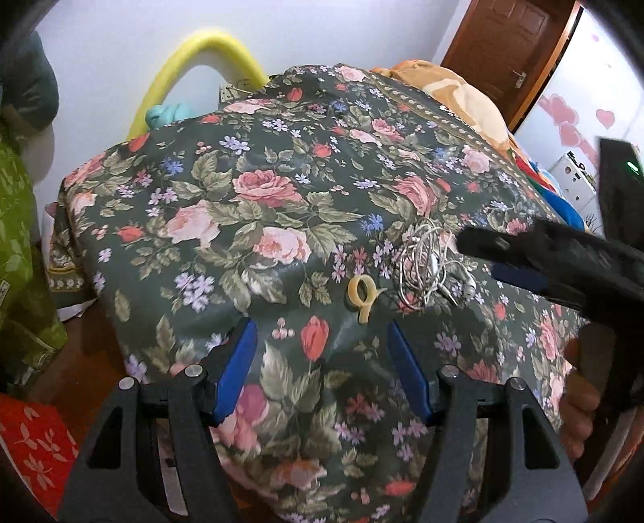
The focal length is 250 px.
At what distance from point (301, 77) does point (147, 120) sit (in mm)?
506

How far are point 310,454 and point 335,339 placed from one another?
0.08m

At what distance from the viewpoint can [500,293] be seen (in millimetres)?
229

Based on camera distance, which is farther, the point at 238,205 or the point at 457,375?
the point at 238,205

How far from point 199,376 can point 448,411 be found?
78 mm

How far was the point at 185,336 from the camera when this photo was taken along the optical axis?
10.8 cm

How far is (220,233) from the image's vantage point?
0.15 meters

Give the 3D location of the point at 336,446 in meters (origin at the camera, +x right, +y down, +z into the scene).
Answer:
(0.009, 0.123, 0.128)

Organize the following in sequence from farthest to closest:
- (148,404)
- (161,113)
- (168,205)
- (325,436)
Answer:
(161,113) → (168,205) → (325,436) → (148,404)

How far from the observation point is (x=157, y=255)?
0.13 meters

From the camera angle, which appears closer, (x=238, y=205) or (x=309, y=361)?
(x=309, y=361)

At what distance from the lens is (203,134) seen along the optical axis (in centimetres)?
19.7

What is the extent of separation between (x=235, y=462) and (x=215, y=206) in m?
0.17

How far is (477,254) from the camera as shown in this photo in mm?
131

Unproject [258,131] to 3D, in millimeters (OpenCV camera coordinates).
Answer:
(-65, -130, 223)

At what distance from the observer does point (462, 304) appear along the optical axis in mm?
207

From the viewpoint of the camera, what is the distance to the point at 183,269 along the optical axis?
130 mm
